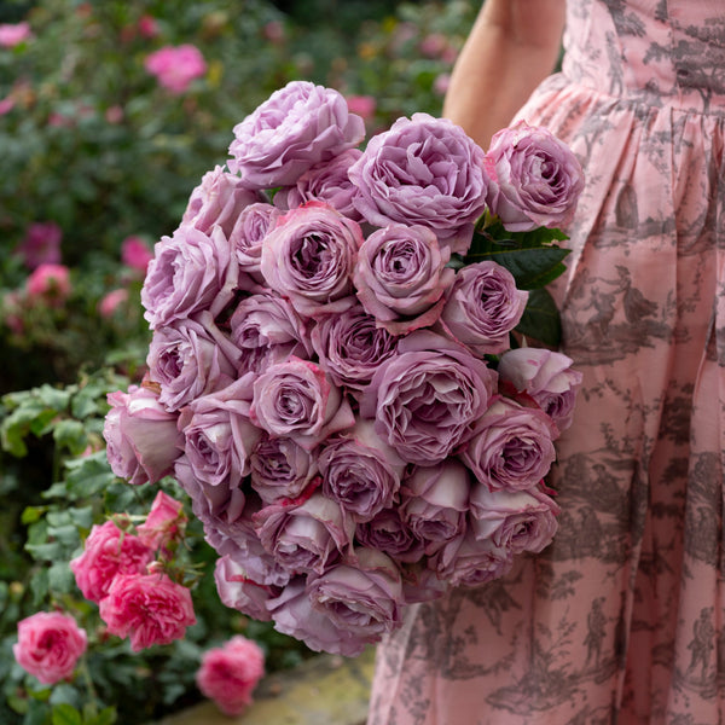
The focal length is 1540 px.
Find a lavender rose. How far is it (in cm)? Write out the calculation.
Pixel: (423, 179)
Edges: (363, 155), (485, 204)
Size in pixels = √((485 − 363)² + (204 − 155)²) = 131 px
Physical size ≈ 9.3 cm
Depth = focal length × physical size ÷ size in pixels = 1540 × 9.3 ÷ 131 = 109.3 cm
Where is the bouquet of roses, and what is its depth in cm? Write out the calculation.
Pixel: (357, 363)
Edges: (313, 648), (400, 121)
Size in pixels = √((400 − 313)² + (648 − 121)²) = 534 px
Physical size ≈ 38.1 cm
Depth = focal length × physical size ÷ size in pixels = 1540 × 38.1 ÷ 534 = 109.9 cm
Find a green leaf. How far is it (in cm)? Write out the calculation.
Pixel: (541, 319)
Edges: (534, 290), (547, 344)
Size in pixels = √((547 − 534)² + (344 − 290)²) = 56 px
Physical size ≈ 4.3 cm
Depth = focal length × physical size ÷ size in pixels = 1540 × 4.3 ÷ 56 = 118.2 cm
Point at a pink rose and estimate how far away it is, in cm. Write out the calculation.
Pixel: (532, 178)
Edges: (512, 126), (550, 226)
Size in pixels = √((550 − 512)² + (226 − 126)²) = 107 px
Physical size ≈ 7.7 cm
Depth = focal length × physical size ÷ size in pixels = 1540 × 7.7 ÷ 107 = 110.8 cm
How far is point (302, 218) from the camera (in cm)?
107.4
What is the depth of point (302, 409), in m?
1.060
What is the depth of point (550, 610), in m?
1.247
